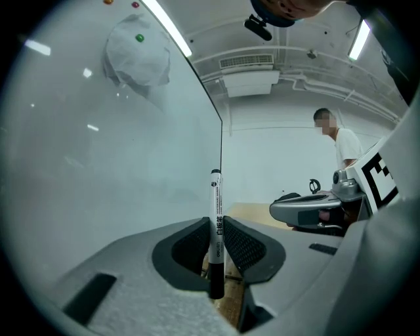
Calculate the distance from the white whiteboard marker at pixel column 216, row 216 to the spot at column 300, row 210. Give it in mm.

111

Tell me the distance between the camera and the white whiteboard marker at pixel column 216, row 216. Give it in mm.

112

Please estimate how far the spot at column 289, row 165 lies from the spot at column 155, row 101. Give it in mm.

1968

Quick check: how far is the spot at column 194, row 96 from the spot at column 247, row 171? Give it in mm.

1524

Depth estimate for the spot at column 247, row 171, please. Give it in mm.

1724

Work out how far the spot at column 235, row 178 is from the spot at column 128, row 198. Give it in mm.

1710

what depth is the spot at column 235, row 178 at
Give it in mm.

1779

